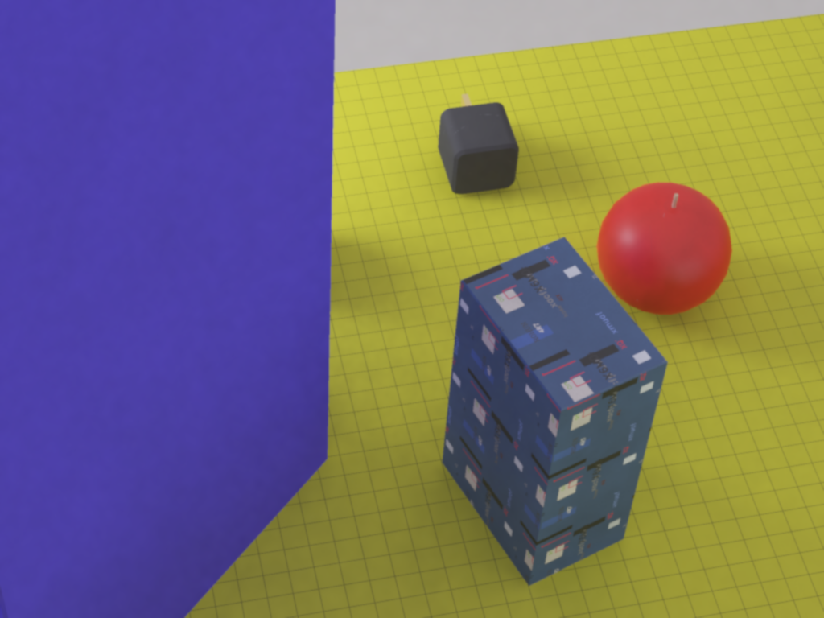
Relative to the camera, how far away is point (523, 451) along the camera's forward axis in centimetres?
94.5

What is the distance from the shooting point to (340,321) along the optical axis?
3.682 ft

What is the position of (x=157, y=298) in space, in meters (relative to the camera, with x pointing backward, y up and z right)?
(-0.785, 0.005, -0.108)

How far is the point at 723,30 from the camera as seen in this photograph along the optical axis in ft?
4.280

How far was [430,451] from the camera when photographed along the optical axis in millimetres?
1065

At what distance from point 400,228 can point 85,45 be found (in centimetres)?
53.8

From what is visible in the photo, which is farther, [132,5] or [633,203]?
[633,203]

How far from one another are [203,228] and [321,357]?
0.656 ft

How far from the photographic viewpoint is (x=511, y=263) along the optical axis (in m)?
0.941

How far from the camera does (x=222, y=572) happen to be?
3.295 ft

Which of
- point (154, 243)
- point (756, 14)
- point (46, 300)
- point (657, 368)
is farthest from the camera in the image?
point (756, 14)

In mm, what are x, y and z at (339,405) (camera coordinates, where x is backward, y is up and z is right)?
(-1083, -56, -43)

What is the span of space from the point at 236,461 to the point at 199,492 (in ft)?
0.099

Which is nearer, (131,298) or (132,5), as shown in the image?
(132,5)

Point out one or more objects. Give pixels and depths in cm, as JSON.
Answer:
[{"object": "box", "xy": [549, 407], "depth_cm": 89.5}]

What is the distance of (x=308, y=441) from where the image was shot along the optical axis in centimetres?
101.9

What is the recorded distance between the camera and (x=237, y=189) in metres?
0.799

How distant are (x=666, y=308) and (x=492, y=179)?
0.154 meters
